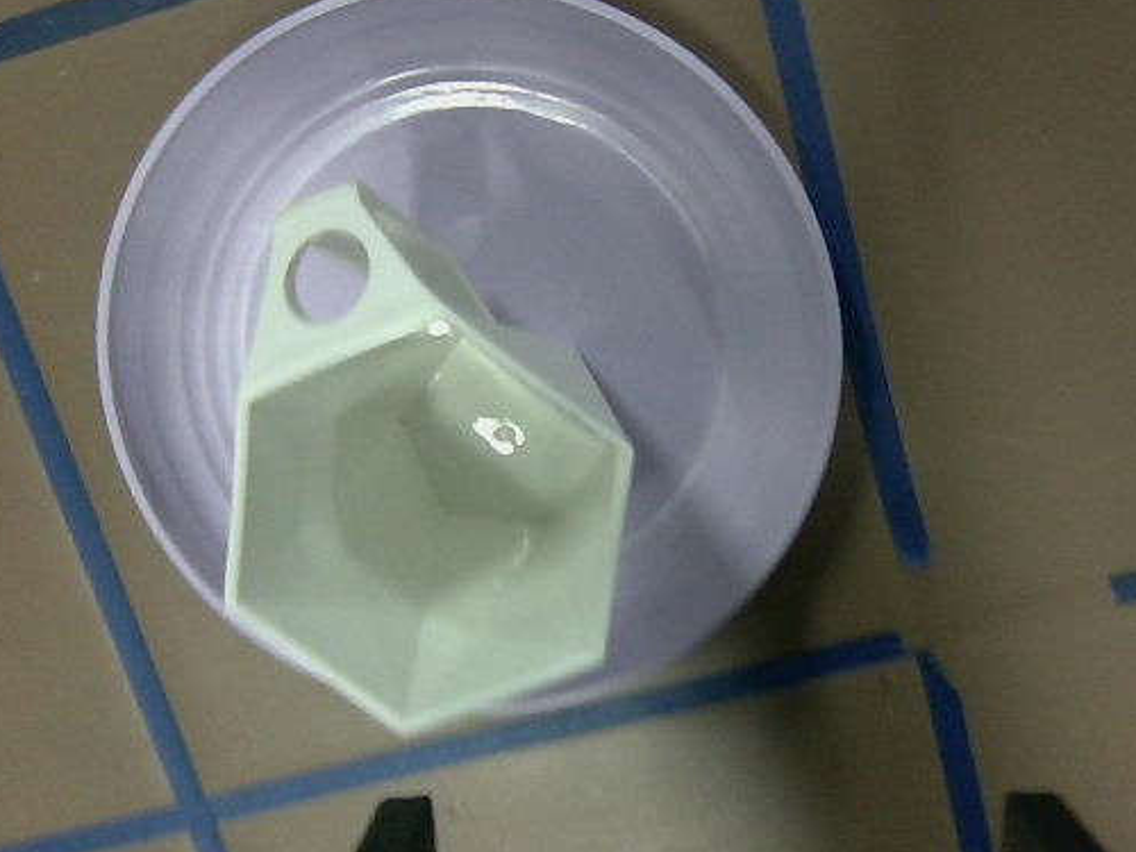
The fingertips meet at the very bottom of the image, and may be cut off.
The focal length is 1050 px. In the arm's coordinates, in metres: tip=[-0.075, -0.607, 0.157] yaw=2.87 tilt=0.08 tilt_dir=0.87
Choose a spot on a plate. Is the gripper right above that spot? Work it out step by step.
Plate: pixel (755, 282)
Going straight down, the gripper lands at: (704, 543)
Gap right in the picture ≈ 0.014 m
Gap up in the picture ≈ 0.077 m
Picture right, in the arm's axes = (cos(yaw), sin(yaw)) = (cos(2.87), sin(2.87)) = (-0.963, 0.268)
Picture up, in the arm's axes = (-sin(yaw), cos(yaw)) = (-0.268, -0.963)
Move = gap right × picture right + gap up × picture up = 0.014 × (-0.963, 0.268) + 0.077 × (-0.268, -0.963) = (-0.034, -0.070) m
Goal = tip + move = (-0.075, -0.607) + (-0.034, -0.070) = (-0.109, -0.677) m
Distance to move = √((-0.034)² + (-0.070)²) = 0.078 m
Lined up (within 0.02 m)? 0.078 ≥ 0.02, so no
